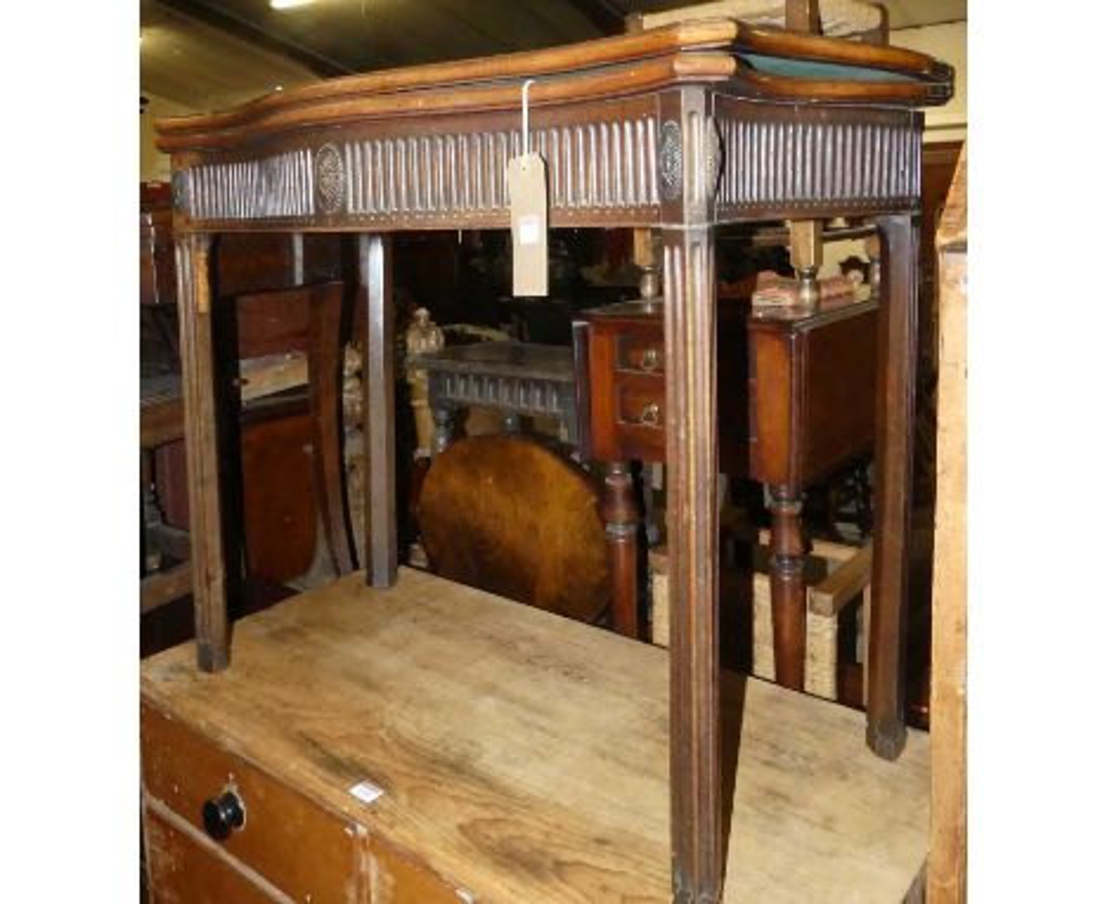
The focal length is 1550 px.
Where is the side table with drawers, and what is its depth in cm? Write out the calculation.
Pixel: (758, 427)
Edges: (616, 625), (824, 304)
Size in the image = sqrt((824 - 616)^2 + (625 - 304)^2) = 382 px
Real size ≈ 60.3 cm
Depth = focal length * real size / size in the image = 1550 * 60.3 / 382 = 244.7 cm
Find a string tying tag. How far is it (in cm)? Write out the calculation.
Pixel: (528, 214)
Edges: (526, 81), (531, 294)
Size in the image = sqrt((531 - 526)^2 + (294 - 81)^2) = 213 px
Real size ≈ 23.0 cm
Depth = focal length * real size / size in the image = 1550 * 23.0 / 213 = 167.4 cm
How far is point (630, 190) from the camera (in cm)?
161.8
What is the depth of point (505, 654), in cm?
215.2
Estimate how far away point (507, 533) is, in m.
2.80
